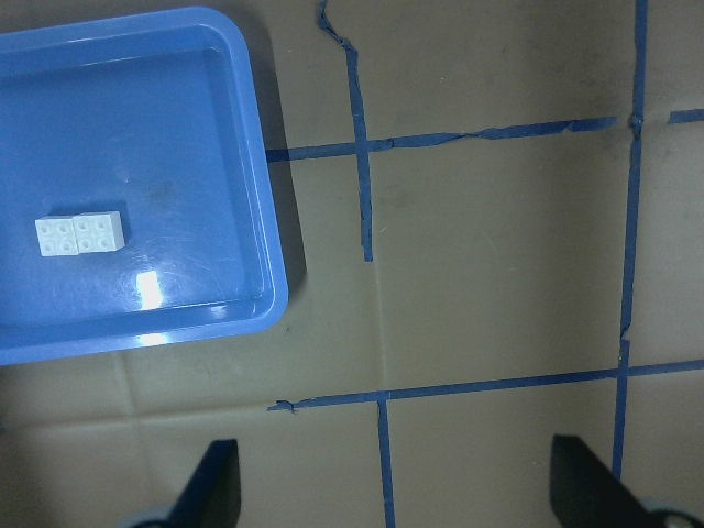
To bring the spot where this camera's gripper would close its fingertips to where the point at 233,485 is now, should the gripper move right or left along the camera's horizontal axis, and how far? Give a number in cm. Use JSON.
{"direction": "left", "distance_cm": 4.5}

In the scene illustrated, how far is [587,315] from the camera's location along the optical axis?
0.484 m

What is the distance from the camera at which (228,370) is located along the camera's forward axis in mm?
494

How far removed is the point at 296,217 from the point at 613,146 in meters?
0.282

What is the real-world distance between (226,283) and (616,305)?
1.198 feet

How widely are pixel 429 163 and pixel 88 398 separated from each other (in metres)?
0.397

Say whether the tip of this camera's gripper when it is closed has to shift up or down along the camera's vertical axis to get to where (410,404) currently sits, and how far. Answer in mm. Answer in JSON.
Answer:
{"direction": "down", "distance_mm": 81}

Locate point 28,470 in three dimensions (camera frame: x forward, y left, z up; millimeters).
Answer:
(521, 335, -212)

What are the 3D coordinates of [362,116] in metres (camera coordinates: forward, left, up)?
(0.432, -0.007, 0.125)

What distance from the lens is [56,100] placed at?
1.394ft

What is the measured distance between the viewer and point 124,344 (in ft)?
1.483

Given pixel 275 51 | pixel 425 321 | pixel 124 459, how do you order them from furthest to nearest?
pixel 124 459 > pixel 425 321 > pixel 275 51

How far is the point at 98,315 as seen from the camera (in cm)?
47.6

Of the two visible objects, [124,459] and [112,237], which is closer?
[112,237]

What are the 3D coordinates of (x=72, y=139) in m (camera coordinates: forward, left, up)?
(0.434, 0.240, 0.106)

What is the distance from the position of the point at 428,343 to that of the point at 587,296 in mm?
155

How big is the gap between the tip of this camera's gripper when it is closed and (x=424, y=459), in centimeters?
39.4

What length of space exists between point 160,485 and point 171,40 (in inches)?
16.87

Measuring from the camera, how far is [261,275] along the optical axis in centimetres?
46.7

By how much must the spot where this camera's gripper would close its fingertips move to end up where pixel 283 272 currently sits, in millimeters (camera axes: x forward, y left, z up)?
(275, 72, 51)

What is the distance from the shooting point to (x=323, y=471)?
52.6 centimetres

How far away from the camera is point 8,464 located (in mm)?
519

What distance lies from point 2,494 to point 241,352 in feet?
1.001

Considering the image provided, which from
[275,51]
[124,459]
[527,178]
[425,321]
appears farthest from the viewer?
[124,459]

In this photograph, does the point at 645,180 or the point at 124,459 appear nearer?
the point at 645,180

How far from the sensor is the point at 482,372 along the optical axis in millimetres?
498

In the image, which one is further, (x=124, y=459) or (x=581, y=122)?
(x=124, y=459)
